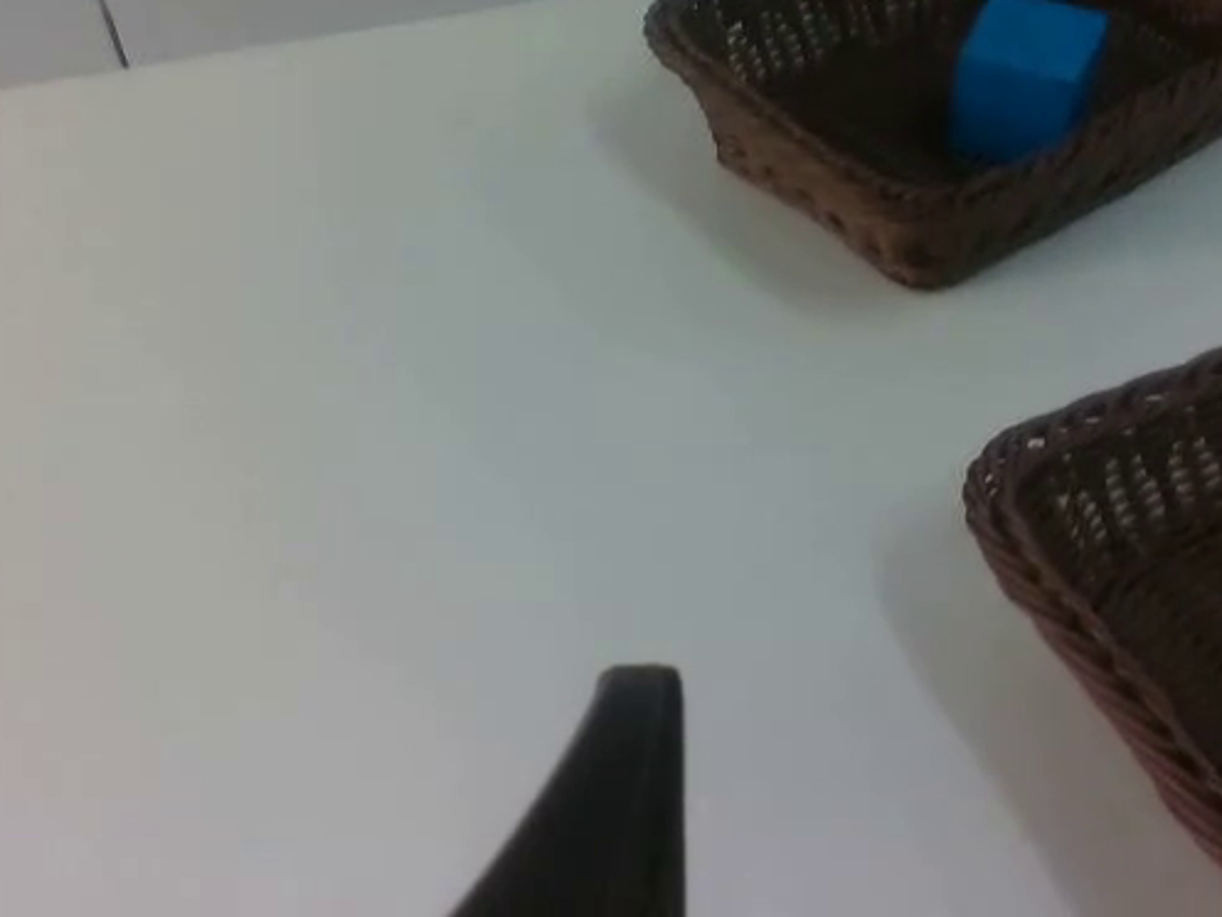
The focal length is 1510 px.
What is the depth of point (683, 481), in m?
0.546
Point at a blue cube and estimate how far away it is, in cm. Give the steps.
Pixel: (1031, 75)
Edge pixels: (954, 65), (1086, 98)
Apparent span = √((1086 - 954)² + (98 - 65)²) = 136 px
Actual span ≈ 5.4 cm
Distance from the camera = focal length · actual span / apparent span = 1510 · 5.4 / 136 = 60.0 cm
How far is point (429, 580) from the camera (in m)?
0.518
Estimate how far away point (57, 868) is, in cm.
44.8
